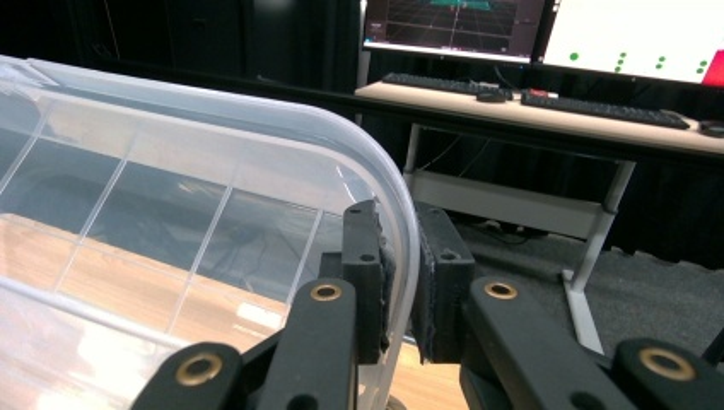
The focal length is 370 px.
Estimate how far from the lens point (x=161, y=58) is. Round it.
Estimated at 128 cm.
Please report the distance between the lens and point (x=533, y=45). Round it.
About 124 cm.
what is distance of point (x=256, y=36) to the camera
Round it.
Estimated at 130 cm.
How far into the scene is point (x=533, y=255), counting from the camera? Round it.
About 177 cm.
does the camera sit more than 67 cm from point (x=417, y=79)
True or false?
True
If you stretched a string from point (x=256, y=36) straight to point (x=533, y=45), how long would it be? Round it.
95 cm or so.
